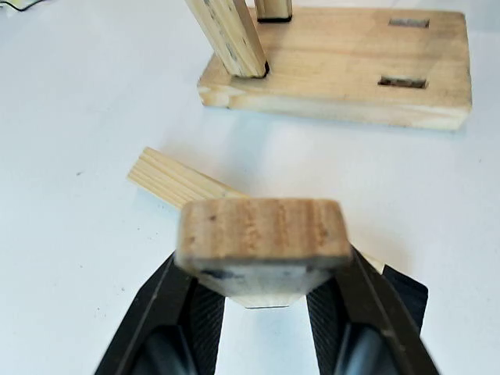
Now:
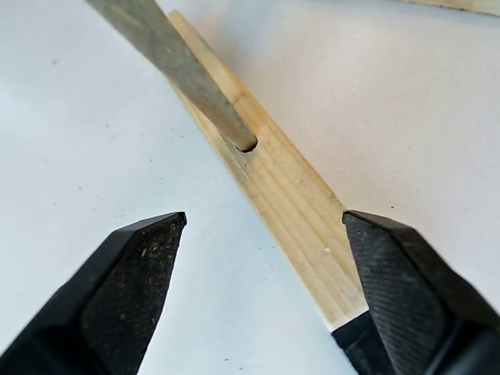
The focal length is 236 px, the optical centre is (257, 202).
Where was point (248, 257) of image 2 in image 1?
[293, 330]
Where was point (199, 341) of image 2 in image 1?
out of view
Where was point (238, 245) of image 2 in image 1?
[282, 321]
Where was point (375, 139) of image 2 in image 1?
[365, 218]
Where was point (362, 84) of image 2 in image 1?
[345, 178]
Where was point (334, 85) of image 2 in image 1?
[325, 180]
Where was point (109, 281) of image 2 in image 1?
on the gripper
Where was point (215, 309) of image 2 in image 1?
out of view
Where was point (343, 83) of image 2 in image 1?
[331, 178]
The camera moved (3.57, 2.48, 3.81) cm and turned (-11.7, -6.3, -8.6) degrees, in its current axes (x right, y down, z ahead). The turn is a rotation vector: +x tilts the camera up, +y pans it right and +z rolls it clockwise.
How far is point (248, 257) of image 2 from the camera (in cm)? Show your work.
Match in image 1: (293, 330)
Lens distortion: small
Without the rotation = (293, 330) rotated by (11.7, 6.3, 8.6) degrees = (301, 280)
Shift in x = 301 − 248 = 53 px
Pixels from centre = 301 − 257 = 44 px
Depth = (focal length × move right − pixels from centre × move ahead) ÷ shift = (236 × 3.57 − 44 × 3.81) ÷ 53 = (842.52 − 167.64) ÷ 53 = 674.88 ÷ 53 = 12.7 cm
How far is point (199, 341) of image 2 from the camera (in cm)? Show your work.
Match in image 1: out of view, so can't triangulate
Depth ≈ 12.1 cm
